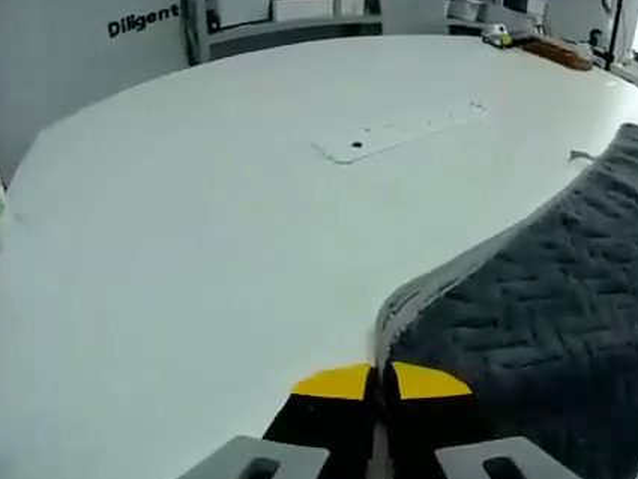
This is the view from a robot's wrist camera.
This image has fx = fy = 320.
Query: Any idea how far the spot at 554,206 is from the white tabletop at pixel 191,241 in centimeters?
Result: 28.9 cm.
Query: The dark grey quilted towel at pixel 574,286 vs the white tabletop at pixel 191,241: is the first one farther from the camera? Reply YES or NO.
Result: NO.
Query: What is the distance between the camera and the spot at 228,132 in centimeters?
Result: 34.8 cm.
